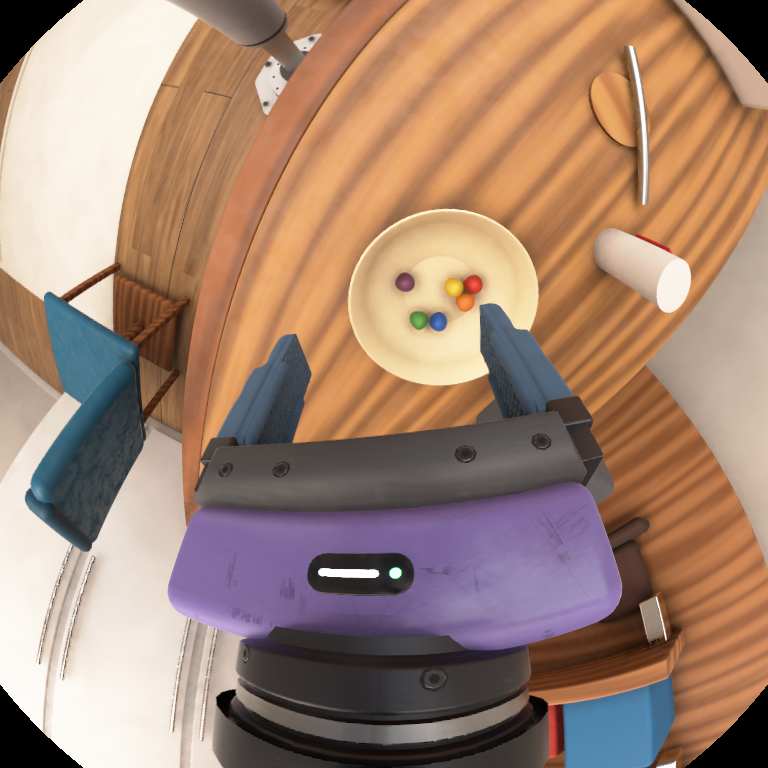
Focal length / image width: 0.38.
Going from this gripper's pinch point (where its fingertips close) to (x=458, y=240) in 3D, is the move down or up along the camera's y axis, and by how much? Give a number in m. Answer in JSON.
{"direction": "up", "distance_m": 0.127}

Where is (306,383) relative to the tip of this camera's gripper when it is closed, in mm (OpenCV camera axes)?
(-45, 22, 2)

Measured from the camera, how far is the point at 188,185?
0.778 m

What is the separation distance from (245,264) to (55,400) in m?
3.075

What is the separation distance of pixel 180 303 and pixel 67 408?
1374 millimetres

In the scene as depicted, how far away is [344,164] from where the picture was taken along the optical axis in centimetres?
23.9

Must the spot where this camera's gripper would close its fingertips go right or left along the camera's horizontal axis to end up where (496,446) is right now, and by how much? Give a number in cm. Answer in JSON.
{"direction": "right", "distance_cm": 2.2}

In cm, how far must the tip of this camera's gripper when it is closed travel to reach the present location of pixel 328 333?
23.2

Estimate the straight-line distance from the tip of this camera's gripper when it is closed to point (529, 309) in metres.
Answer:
0.213

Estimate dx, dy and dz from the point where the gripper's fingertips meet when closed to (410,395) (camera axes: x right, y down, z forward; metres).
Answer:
(0.036, 0.040, 0.279)

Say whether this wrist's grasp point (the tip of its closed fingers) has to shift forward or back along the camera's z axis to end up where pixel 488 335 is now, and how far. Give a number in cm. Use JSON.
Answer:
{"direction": "back", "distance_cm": 2.3}

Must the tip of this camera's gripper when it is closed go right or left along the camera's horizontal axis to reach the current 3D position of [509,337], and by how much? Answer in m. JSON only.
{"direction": "right", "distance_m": 0.047}

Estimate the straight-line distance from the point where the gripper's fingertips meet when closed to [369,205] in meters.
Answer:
0.202

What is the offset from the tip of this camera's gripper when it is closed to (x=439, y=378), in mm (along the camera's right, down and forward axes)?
(64, 16, 196)

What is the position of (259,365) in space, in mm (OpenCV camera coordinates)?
(-181, -27, 401)

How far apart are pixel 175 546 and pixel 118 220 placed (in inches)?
67.30

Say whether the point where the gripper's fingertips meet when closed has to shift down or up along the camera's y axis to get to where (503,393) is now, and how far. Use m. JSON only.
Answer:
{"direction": "down", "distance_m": 0.027}

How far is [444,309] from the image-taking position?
336 mm

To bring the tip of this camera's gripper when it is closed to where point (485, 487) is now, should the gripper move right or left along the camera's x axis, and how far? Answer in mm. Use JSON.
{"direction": "right", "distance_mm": 17}

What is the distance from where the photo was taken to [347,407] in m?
0.449
